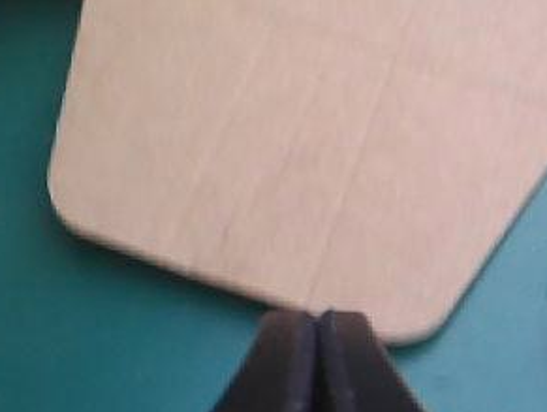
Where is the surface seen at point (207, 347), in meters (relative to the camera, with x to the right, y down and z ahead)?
(-0.020, 0.042, 0.285)

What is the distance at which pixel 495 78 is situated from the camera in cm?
32.2

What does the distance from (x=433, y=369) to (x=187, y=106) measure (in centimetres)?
12.2

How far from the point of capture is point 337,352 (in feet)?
0.346

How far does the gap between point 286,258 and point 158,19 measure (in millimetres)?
110

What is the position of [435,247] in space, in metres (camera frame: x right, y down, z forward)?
(0.050, 0.013, 0.289)

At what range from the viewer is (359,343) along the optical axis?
0.110m

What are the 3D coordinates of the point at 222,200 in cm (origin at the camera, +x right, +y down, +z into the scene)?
(-1.6, -0.2, 30.0)

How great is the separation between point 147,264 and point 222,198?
0.032 meters

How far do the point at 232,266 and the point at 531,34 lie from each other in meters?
0.142

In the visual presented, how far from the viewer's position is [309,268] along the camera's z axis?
286 millimetres

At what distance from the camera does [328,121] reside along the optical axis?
1.034 feet

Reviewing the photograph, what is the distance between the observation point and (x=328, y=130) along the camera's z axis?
0.313 meters

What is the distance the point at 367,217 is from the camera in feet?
0.969

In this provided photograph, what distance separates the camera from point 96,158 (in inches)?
12.13

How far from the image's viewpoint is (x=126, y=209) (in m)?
0.299

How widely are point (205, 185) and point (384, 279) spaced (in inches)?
2.59

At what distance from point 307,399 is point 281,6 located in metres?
0.262
